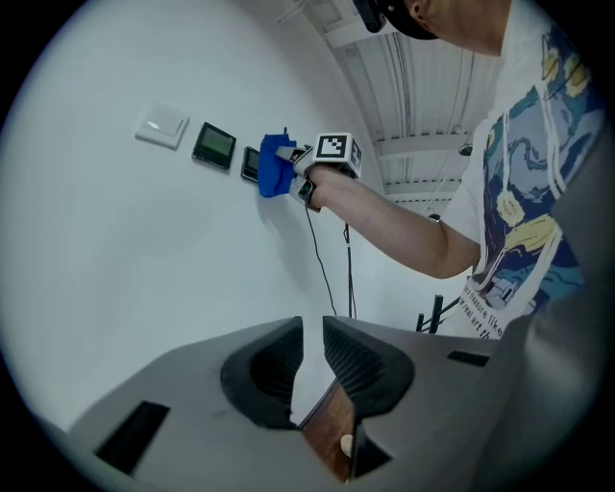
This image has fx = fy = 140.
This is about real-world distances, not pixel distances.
Question: Distance, the spot at pixel <358, 277> to the spot at pixel <322, 258>?
Answer: Around 0.553 metres

Question: Between the spot at pixel <310, 133> and the spot at pixel <362, 133>, which is at greater depth?
Answer: The spot at pixel <362, 133>

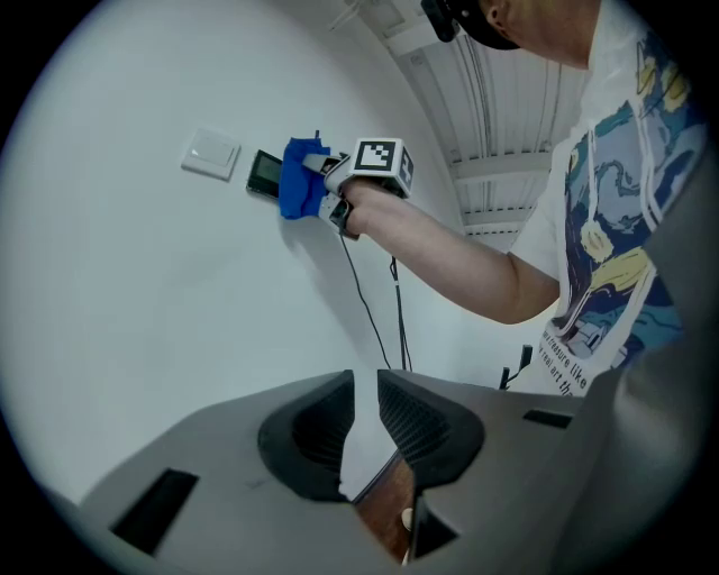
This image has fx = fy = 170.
Question: Distance, the spot at pixel <278, 197> to the spot at pixel <267, 154>?
Answer: Around 0.096 metres

Question: Between the spot at pixel <420, 246> and the spot at pixel <272, 366>, which is at greater depth?
Answer: The spot at pixel <272, 366>

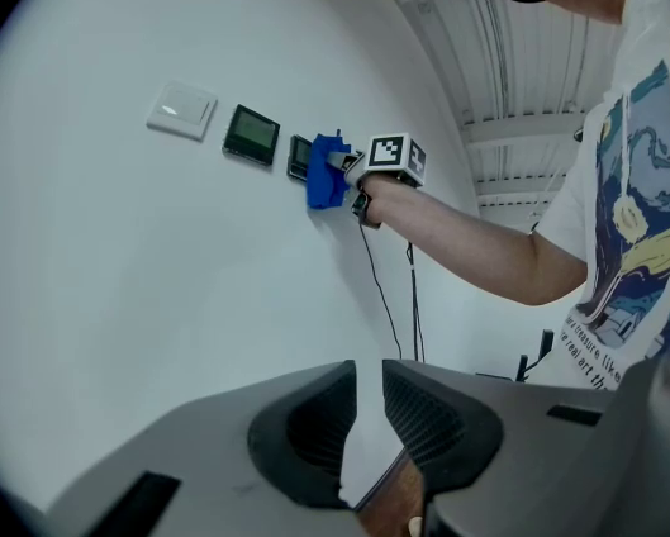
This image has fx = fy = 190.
Question: Distance, the spot at pixel <231, 309> to the spot at pixel <331, 238>?
Answer: Around 0.228 metres

Question: Between the spot at pixel <517, 341> and the spot at pixel <222, 352>, which is at greater depth?
Answer: The spot at pixel <517, 341>

